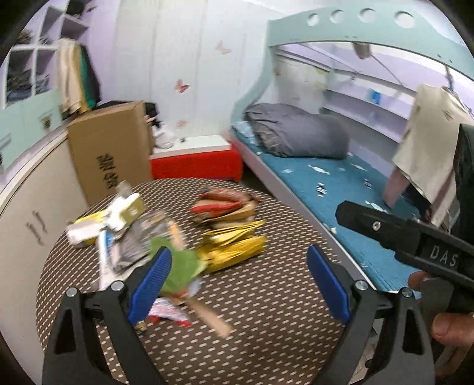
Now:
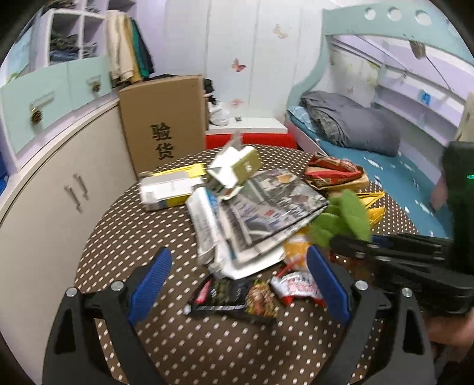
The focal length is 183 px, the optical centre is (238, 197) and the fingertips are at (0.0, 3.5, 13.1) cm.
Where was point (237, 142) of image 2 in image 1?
[126, 191]
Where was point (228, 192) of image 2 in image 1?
[119, 233]
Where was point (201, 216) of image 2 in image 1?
[100, 255]
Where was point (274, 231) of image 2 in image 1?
[133, 262]
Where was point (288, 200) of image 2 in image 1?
[147, 238]
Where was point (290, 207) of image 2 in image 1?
[145, 243]
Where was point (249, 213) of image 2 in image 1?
[126, 249]
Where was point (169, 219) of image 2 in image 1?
[88, 255]
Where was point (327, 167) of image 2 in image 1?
[215, 199]
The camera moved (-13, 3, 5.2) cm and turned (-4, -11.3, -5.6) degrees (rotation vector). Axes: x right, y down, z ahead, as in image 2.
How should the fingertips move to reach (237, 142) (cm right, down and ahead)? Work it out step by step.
Same point in image 1: (126, 191)
Lens distortion: too large to triangulate
Estimated depth ~ 24.0 cm
Right of the camera ~ -0.1 cm
Down from the camera ~ -7.6 cm
Offset = (right, down, depth) - fingertips = (-0.1, -7.6, 24.0) - (0.0, 3.5, 13.1) = (-0.1, -11.1, 10.9) cm
Is that point where the fingertips would close? no
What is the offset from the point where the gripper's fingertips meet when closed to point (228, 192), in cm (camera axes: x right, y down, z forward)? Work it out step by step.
Same point in image 1: (119, 233)
Lens distortion: too large to triangulate
Estimated depth ~ 22.6 cm
Right of the camera = (x - centre x) * depth / focal length = (228 - 238) * 22.6 / 183 = -1.2 cm
Down from the camera = (y - centre y) * depth / focal length = (192 - 197) * 22.6 / 183 = -0.6 cm
Offset = (right, down, depth) - fingertips = (-1.2, -0.6, 22.6) - (0.0, 3.5, 13.1) = (-1.2, -4.1, 9.5) cm
Is that point where the fingertips would close? no
